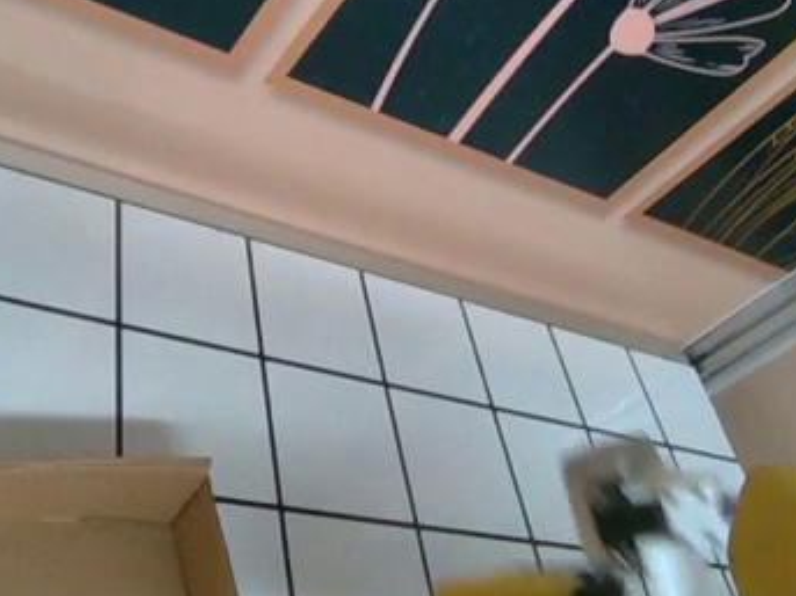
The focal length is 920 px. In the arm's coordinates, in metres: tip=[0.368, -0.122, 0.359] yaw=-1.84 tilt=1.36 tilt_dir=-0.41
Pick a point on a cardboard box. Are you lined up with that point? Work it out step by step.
Cardboard box: pixel (35, 592)
Spot straight below the gripper: below the picture
Offset right in the picture: about 0.084 m
Offset up in the picture: about 0.143 m
Picture right, in the arm's axes = (cos(yaw), sin(yaw)) = (cos(-1.84), sin(-1.84)) = (-0.266, -0.964)
Picture up, in the arm's axes = (-sin(yaw), cos(yaw)) = (0.964, -0.266)
Move = offset right * picture right + offset up * picture up = 0.084 * (-0.266, -0.964) + 0.143 * (0.964, -0.266) = (0.116, -0.119) m
New position = tip + move = (0.368, -0.122) + (0.116, -0.119) = (0.484, -0.241) m
Length of the move = sqrt(0.116^2 + (-0.119)^2) = 0.166 m
Lined up (within 0.02 m)? 0.166 >= 0.02, so no
